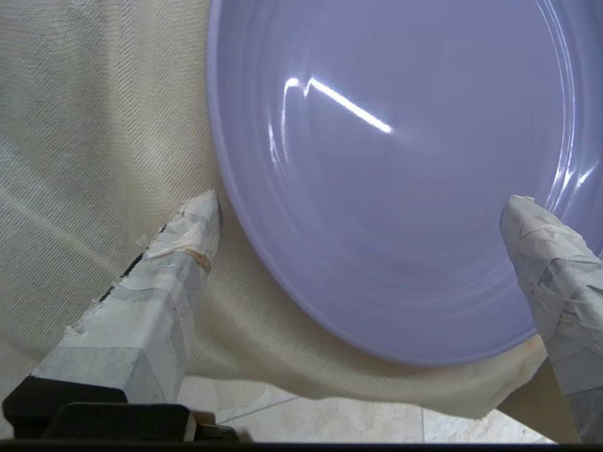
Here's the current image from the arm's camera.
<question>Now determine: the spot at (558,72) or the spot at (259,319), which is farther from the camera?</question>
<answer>The spot at (558,72) is the farther one.</answer>
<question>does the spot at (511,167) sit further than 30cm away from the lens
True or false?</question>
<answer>false</answer>
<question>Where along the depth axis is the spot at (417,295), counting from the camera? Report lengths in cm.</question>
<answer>Maybe 15.6cm.</answer>
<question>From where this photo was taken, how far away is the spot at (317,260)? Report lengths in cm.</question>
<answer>It's about 14.0cm away.</answer>
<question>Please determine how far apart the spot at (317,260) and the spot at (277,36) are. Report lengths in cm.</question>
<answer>Estimated: 7.4cm.</answer>
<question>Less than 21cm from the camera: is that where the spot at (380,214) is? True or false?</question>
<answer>true</answer>
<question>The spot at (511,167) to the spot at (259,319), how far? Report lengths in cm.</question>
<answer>Roughly 12.4cm in a straight line.</answer>
